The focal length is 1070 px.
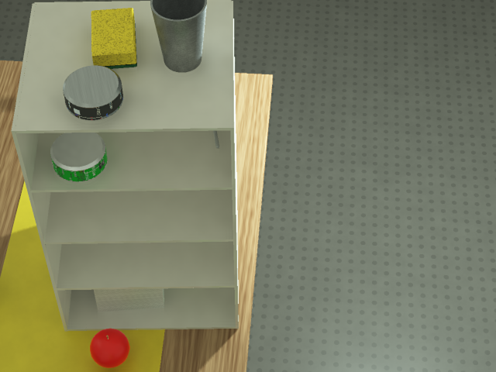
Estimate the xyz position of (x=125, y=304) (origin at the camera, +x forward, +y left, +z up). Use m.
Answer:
(1.968, 0.227, -0.218)

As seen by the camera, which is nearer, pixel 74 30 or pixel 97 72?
pixel 97 72

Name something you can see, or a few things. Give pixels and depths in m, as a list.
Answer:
- can (93, 92): 1.531 m
- sponge (114, 38): 1.604 m

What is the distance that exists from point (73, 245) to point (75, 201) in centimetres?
13.9

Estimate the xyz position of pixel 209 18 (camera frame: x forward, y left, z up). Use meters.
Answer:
(1.679, 0.060, 0.264)

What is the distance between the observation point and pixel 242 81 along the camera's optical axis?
236.3 cm

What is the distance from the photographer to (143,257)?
1.89 metres

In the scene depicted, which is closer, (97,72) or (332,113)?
(97,72)

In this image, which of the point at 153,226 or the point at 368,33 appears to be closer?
the point at 153,226

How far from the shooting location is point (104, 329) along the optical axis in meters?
1.90

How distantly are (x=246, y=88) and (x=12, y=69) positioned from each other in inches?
20.82

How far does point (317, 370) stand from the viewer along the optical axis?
8.943 feet

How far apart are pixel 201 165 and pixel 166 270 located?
0.28 metres

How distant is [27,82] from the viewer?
159.3 centimetres

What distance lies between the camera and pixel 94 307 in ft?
6.53

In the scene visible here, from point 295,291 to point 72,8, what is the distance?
4.503ft

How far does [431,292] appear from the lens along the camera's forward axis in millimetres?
2872

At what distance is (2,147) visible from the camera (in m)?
2.25
